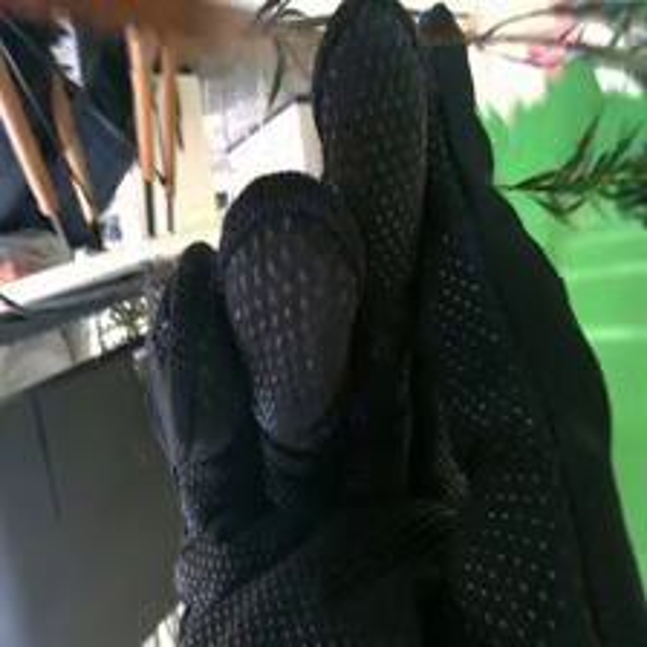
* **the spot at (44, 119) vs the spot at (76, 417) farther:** the spot at (44, 119)
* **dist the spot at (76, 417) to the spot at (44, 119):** 48.8 cm
